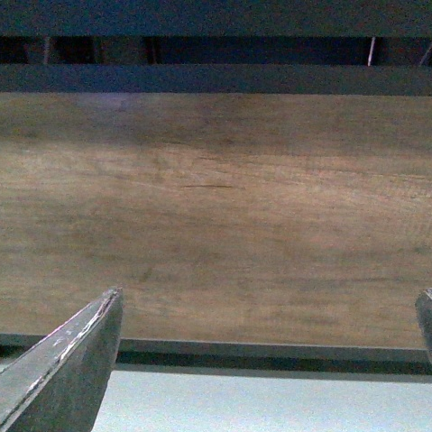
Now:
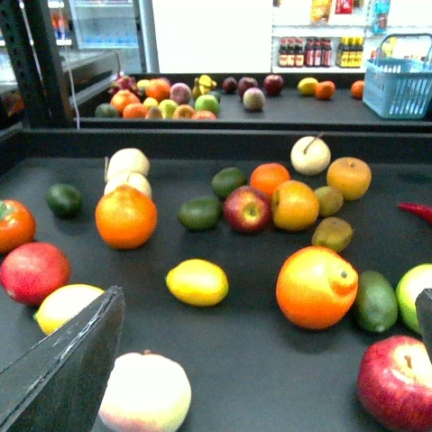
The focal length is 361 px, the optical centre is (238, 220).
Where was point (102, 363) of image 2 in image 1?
on the gripper
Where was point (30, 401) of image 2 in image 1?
on the gripper
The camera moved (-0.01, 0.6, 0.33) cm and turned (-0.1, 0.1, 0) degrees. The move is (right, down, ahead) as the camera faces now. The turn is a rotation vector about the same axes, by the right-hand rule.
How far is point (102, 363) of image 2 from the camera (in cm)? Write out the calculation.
Same point in image 1: it moves with the camera, so can't triangulate
Depth by eye ≈ 8.6 cm
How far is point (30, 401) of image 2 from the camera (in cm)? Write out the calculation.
Same point in image 1: it moves with the camera, so can't triangulate
Depth by eye ≈ 6.1 cm
